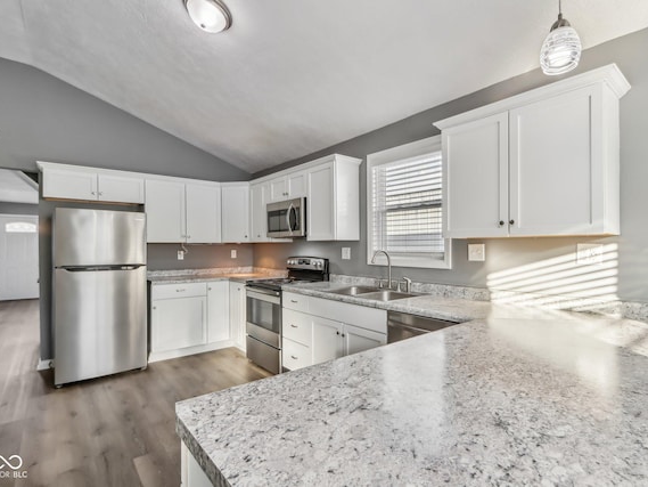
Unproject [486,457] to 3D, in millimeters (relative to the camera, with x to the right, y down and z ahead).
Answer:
(284, 372, 586)

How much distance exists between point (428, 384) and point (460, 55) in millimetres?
2110

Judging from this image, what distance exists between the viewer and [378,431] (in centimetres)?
68

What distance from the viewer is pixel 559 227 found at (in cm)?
174

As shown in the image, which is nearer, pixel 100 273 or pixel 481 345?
pixel 481 345

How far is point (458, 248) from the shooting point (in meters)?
2.58

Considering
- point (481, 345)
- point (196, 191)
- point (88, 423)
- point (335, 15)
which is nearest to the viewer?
point (481, 345)

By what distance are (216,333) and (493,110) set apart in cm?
368

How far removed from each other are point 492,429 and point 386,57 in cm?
233

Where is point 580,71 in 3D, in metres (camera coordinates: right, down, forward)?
(1.50, -1.01, 1.95)

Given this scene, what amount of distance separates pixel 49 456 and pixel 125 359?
1381 mm

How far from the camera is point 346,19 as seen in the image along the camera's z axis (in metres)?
2.13

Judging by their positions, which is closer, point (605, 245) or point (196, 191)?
point (605, 245)

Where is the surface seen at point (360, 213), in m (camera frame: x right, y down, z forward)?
(0.37, -0.29, 3.40)

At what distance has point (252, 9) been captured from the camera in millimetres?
2244

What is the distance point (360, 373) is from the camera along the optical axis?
1.00m

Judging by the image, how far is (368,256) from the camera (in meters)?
3.29

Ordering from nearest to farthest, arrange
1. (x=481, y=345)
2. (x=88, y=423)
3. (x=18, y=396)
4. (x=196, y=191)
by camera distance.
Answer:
(x=481, y=345)
(x=88, y=423)
(x=18, y=396)
(x=196, y=191)

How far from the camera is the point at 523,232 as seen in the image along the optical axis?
1.89 m

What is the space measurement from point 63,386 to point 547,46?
4301 mm

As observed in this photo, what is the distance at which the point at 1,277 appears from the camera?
8.08 metres

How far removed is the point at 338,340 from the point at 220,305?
2060 millimetres

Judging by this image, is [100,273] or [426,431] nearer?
[426,431]
